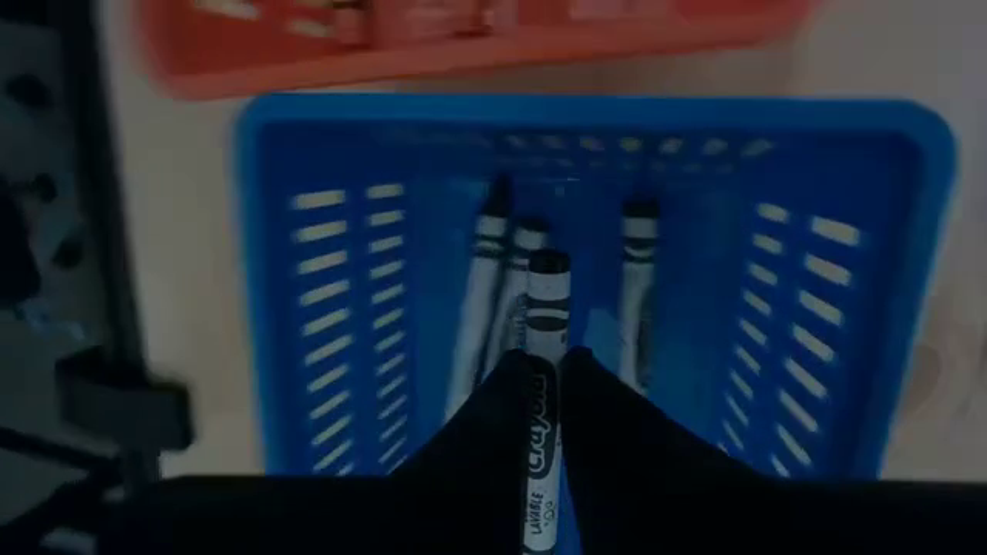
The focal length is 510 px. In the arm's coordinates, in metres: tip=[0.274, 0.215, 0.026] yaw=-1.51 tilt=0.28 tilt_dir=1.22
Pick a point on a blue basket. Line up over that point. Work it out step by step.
Blue basket: pixel (799, 184)
Spot straight below the gripper: (565, 317)
Error right in the picture ≈ 0.047 m
Error up in the picture ≈ 0.039 m
Picture right, in the arm's axes = (cos(yaw), sin(yaw)) = (cos(-1.51), sin(-1.51)) = (0.061, -0.998)
Picture up, in the arm's axes = (-sin(yaw), cos(yaw)) = (0.998, 0.061)
Move = error right × picture right + error up × picture up = 0.047 × (0.061, -0.998) + 0.039 × (0.998, 0.061) = (0.042, -0.045) m
Goal = tip + move = (0.274, 0.215) + (0.042, -0.045) = (0.316, 0.170) m
Length of the move = √(0.042² + (-0.045)²) = 0.062 m
Lined up to begin with (within 0.02 m)? 0.062 ≥ 0.02, so no
